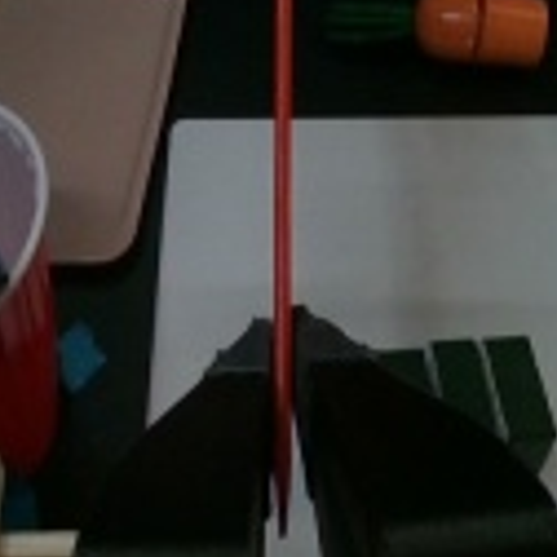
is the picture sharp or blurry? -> blurry
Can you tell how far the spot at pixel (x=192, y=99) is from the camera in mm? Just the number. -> 391
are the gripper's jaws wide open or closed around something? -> closed around something
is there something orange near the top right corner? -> yes, there is
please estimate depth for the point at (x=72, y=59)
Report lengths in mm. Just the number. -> 405
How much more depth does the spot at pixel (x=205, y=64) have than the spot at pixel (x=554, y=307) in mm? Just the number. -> 81
